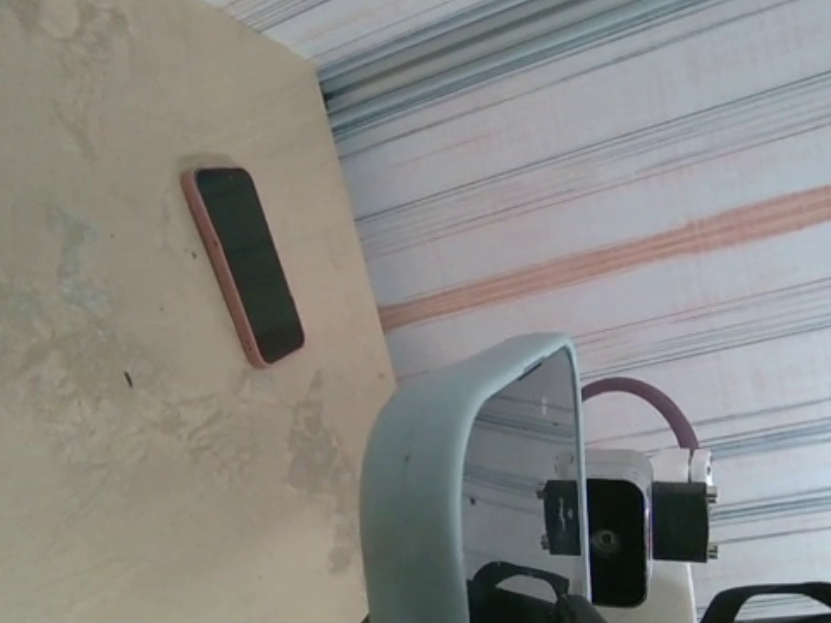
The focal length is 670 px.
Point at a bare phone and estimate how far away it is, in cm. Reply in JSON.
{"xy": [226, 207], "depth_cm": 48.9}
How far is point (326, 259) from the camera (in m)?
0.64
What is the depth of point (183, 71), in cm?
48.9
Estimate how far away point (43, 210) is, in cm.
35.4
